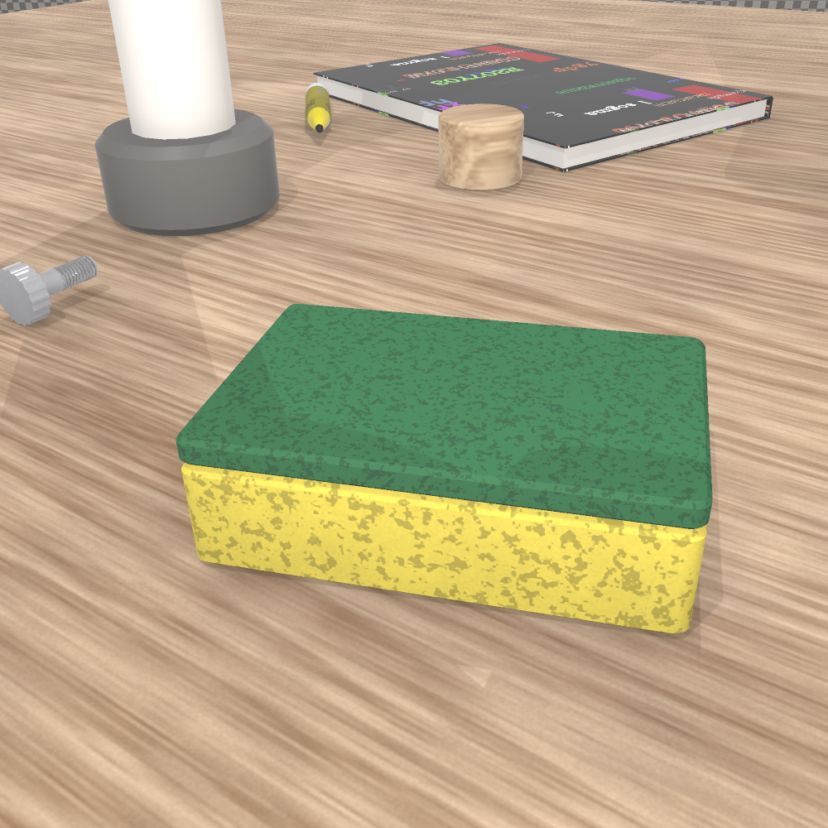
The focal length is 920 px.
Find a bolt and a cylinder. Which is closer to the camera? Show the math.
Bolt: pixel (36, 289), depth: about 28.5 cm
Cylinder: pixel (480, 146), depth: about 39.0 cm
Compare the depths: 28.5 < 39.0
Answer: bolt
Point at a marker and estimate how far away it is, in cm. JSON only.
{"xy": [318, 108], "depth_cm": 48.7}
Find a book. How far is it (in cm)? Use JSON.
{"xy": [551, 100], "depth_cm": 49.3}
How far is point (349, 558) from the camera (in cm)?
18.0
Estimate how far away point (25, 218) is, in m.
0.384
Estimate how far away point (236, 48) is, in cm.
72.0
